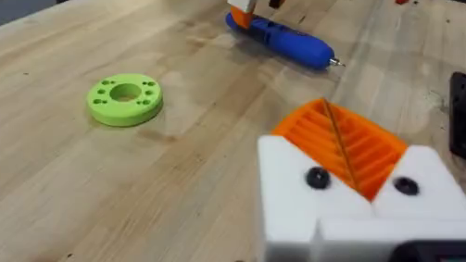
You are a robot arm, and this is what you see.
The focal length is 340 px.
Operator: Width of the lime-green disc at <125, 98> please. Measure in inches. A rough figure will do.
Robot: 4
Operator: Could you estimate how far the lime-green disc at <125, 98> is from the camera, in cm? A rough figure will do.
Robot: 44
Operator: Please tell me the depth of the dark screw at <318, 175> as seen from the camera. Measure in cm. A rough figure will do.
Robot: 13
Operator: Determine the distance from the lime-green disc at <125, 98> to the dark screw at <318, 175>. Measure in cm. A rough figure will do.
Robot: 36
